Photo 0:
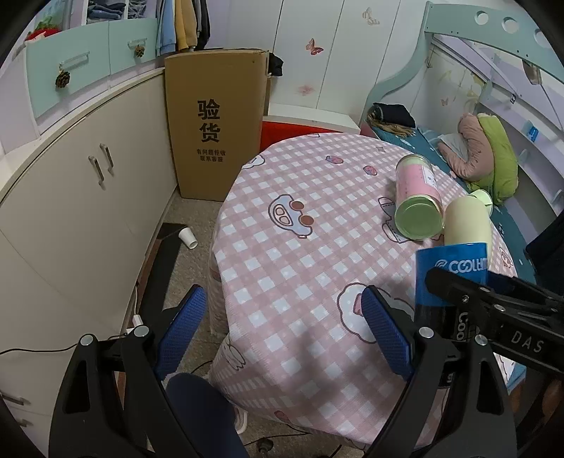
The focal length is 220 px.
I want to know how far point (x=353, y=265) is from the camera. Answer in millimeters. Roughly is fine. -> around 217 millimeters
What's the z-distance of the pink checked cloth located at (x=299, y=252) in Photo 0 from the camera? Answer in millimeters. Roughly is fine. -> around 219 millimeters
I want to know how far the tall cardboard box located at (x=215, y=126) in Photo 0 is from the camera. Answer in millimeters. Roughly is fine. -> around 903 millimeters
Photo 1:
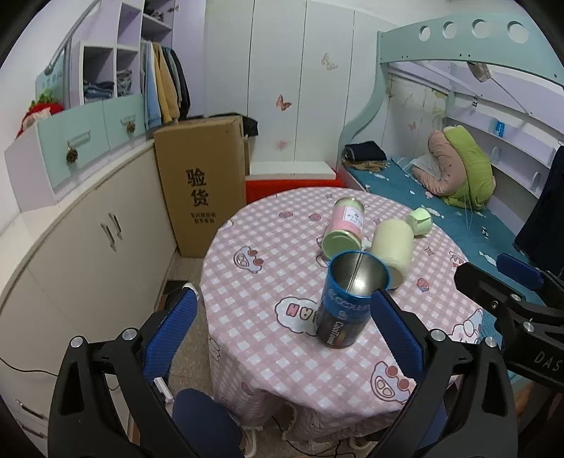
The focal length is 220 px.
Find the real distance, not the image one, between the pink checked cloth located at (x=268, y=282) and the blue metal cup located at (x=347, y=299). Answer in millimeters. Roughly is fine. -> around 171 millimeters
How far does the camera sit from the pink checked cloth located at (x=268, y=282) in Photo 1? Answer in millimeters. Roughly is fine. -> around 336 millimeters
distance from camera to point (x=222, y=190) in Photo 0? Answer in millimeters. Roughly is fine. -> around 1190 millimeters
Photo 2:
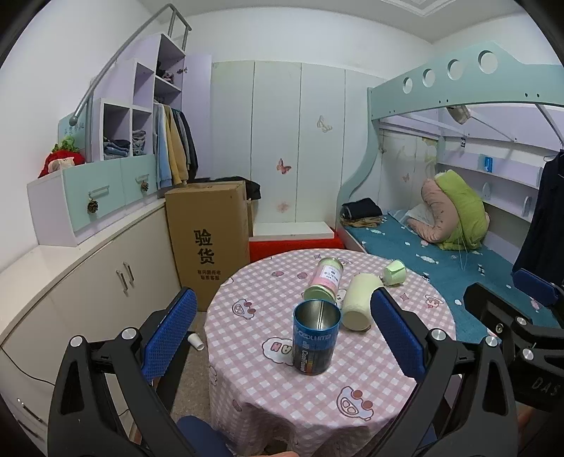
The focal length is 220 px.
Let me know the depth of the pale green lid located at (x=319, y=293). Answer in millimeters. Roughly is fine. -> around 417 millimeters
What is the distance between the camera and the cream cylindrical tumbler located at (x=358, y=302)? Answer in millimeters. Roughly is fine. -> around 360 millimeters
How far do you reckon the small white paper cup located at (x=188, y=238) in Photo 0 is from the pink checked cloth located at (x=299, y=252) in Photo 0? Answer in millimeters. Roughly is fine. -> around 952 millimeters
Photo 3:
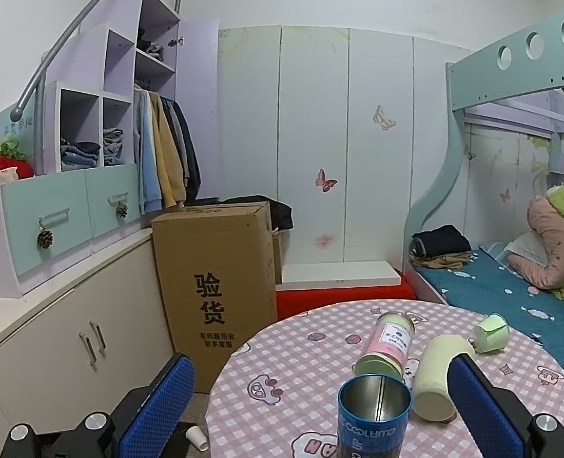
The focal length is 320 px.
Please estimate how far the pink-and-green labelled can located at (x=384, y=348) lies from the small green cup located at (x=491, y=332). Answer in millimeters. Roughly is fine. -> around 202 millimeters
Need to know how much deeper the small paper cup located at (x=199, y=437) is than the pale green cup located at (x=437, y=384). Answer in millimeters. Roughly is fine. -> around 747 millimeters
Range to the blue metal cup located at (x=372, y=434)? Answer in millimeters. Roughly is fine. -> around 210 millimeters
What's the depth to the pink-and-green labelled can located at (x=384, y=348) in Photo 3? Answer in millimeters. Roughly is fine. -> around 384 millimeters
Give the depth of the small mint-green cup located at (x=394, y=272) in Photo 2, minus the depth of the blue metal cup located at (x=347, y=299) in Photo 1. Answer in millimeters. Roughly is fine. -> 297 millimeters
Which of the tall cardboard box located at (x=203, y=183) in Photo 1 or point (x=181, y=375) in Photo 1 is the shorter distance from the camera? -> point (x=181, y=375) in Photo 1
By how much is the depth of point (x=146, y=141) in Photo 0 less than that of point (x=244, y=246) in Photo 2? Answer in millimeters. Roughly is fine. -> 574 millimeters
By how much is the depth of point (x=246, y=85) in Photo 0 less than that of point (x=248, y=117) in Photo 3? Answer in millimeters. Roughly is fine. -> 1014 millimeters
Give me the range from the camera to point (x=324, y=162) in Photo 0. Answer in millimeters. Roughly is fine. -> around 343 millimeters
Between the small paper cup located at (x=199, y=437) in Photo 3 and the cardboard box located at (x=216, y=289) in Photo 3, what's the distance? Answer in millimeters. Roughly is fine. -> around 617 millimeters
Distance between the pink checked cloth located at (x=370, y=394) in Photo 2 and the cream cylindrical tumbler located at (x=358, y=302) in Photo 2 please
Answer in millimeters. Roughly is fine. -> around 169 millimeters
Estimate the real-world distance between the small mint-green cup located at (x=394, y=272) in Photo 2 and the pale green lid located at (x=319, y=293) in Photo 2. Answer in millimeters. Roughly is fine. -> around 219 millimeters
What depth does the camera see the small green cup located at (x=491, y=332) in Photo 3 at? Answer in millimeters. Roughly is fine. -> around 409 millimeters
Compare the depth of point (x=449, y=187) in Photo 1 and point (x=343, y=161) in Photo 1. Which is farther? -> point (x=343, y=161) in Photo 1
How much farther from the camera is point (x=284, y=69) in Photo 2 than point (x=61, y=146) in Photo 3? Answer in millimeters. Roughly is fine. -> 696 millimeters
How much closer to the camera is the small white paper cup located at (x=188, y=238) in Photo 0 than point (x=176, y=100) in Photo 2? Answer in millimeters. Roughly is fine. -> 398 millimeters
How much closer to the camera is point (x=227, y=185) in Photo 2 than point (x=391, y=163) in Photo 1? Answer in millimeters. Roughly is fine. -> 500 millimeters
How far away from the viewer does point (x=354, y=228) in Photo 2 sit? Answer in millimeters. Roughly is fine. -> around 1708 millimeters
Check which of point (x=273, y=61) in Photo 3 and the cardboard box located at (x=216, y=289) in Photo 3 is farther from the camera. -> point (x=273, y=61) in Photo 3
